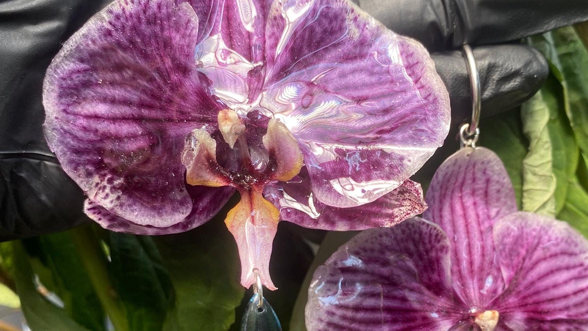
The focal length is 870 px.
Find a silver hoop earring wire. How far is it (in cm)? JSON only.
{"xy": [476, 101], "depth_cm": 16.7}
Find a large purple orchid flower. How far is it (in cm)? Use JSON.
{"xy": [240, 102], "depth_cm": 14.7}
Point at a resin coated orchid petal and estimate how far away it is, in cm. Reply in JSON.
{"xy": [132, 109], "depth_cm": 14.6}
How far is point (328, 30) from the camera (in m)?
0.142
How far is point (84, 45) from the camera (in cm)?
13.9
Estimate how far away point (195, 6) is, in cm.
14.6
